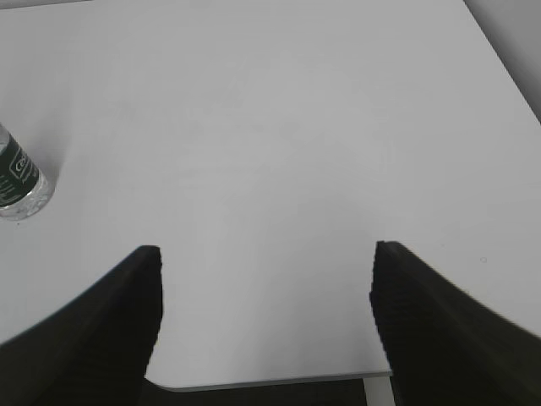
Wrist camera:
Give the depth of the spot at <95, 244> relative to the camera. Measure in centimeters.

39.6

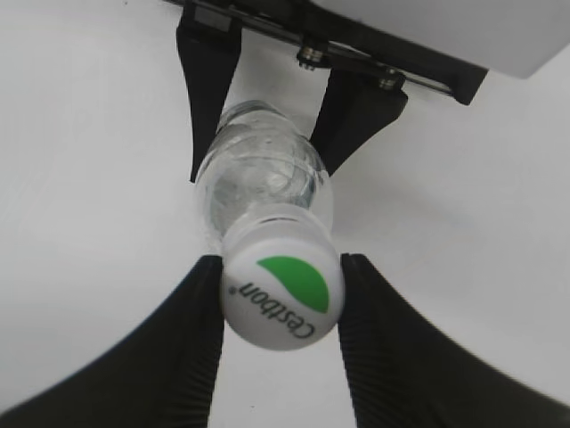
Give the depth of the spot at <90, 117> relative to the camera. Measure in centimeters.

25.1

